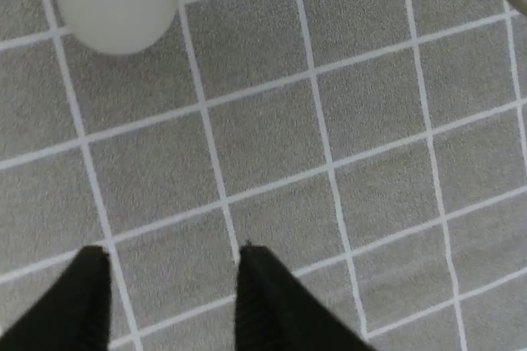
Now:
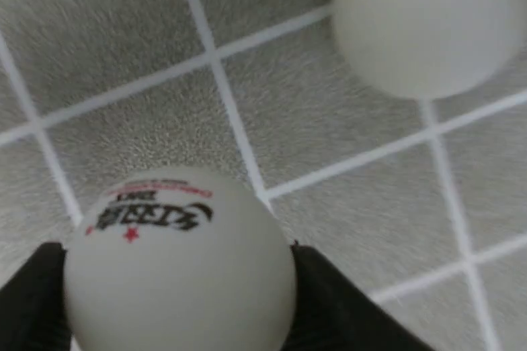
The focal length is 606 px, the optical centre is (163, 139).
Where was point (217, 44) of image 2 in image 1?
out of view
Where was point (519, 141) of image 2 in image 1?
out of view
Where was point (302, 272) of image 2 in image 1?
on the gripper
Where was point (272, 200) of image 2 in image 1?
[188, 11]
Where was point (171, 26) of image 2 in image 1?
out of view
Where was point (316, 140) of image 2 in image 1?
out of view
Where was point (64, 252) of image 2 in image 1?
on the gripper
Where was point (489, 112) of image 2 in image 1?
out of view
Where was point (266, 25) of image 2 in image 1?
out of view
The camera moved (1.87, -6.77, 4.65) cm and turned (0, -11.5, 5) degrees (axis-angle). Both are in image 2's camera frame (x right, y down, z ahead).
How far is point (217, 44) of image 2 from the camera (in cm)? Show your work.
Same point in image 1: out of view, so can't triangulate
Estimated depth ~ 16.4 cm
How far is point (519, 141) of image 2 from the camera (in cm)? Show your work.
Same point in image 1: out of view, so can't triangulate
Estimated depth ~ 17.6 cm
